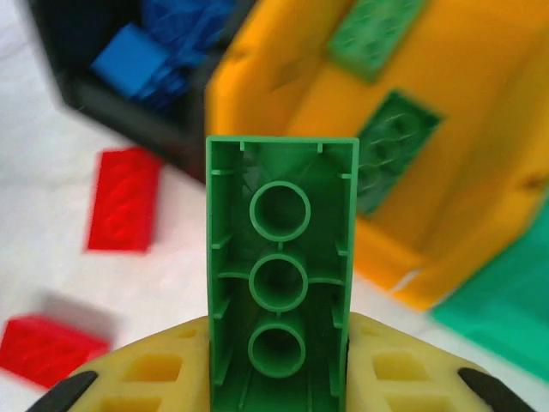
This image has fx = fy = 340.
what depth is the orange bin at (480, 172) at
No need to be exact.
6 inches.
Depth estimate for the point at (191, 284), please. No need to be exact.
8 inches.
Does the point at (264, 56) or the point at (285, 86) sit farther from the camera?
The point at (285, 86).
Find the distance between the point at (420, 270) and the camera. No need to be exact.
5 inches.
